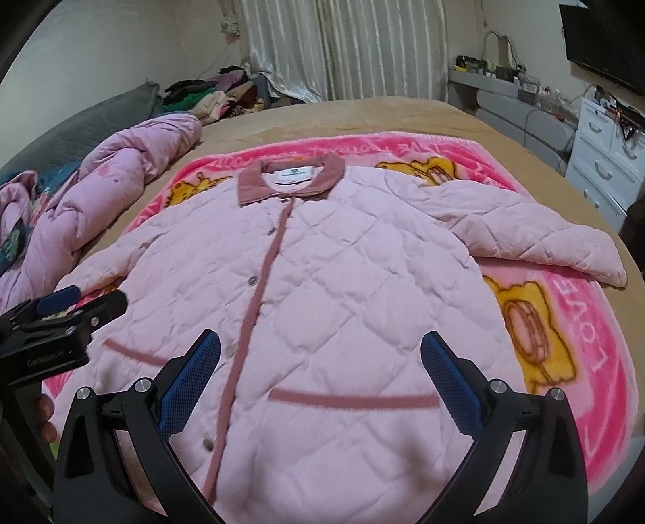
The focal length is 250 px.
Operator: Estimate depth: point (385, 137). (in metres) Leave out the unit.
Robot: 0.635
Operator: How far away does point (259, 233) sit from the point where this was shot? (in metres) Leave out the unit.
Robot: 0.353
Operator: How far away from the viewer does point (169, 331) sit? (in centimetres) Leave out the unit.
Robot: 23.6
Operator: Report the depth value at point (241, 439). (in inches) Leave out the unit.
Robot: 6.0
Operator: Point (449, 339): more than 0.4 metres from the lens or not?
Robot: No
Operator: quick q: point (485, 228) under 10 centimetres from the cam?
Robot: No
